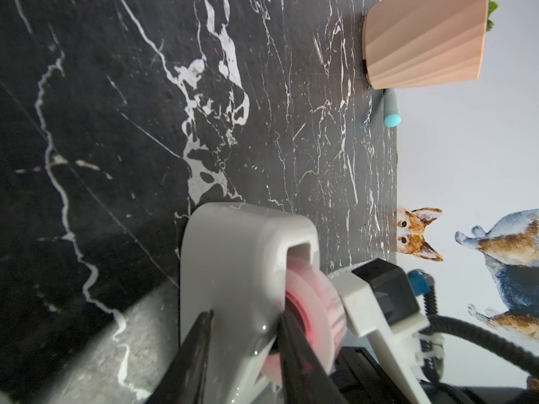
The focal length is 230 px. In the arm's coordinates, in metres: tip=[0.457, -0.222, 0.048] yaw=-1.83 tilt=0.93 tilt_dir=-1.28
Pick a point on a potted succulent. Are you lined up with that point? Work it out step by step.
Potted succulent: at (424, 33)
Spot straight below the gripper: (245, 324)
Offset right in the image ≈ 0.278 m
Offset up in the image ≈ 0.223 m
Image right, in the arm's axes = (cos(yaw), sin(yaw)) = (cos(-1.83), sin(-1.83)) = (-0.256, -0.967)
Image up, in the arm's axes = (-sin(yaw), cos(yaw)) = (0.967, -0.256)
Move = offset right × image right + offset up × image up = 0.278 × (-0.256, -0.967) + 0.223 × (0.967, -0.256) = (0.144, -0.326) m
New position = tip + move = (0.457, -0.222) + (0.144, -0.326) = (0.601, -0.548) m
Distance to move = √(0.144² + (-0.326)²) = 0.356 m
Lined up (within 0.02 m)? 0.356 ≥ 0.02, so no
